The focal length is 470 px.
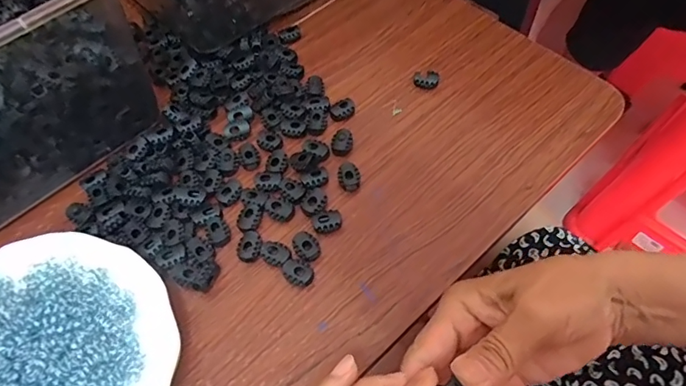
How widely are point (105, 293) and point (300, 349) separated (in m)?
0.137

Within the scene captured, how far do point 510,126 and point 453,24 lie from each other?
0.133 meters

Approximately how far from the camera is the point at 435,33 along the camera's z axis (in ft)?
1.502

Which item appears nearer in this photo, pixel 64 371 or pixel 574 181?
pixel 64 371

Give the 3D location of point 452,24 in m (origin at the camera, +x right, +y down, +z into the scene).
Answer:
(0.107, -0.165, 0.461)

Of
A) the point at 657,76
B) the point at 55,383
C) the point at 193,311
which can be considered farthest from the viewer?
the point at 657,76

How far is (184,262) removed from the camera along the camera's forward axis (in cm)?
34.0

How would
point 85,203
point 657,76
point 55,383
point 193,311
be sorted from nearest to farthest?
point 55,383
point 193,311
point 85,203
point 657,76

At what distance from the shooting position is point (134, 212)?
1.191ft

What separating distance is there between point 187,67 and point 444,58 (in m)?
0.235

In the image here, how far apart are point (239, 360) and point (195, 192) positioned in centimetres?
12.9

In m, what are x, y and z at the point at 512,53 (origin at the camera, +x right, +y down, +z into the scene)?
(0.155, -0.129, 0.434)

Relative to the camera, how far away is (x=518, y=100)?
1.346 feet

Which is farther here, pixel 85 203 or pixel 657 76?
pixel 657 76

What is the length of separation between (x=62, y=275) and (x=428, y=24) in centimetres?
38.1

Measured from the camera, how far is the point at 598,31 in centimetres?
81.6

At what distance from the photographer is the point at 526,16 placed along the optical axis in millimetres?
511

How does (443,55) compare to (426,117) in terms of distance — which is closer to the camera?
(426,117)

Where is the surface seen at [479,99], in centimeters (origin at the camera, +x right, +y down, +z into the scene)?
(11.9, -8.1, 41.0)

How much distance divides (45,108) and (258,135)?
6.06 inches

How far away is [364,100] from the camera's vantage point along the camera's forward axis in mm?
420

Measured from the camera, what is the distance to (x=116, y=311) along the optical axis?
312 mm

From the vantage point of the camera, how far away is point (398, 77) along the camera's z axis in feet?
1.422
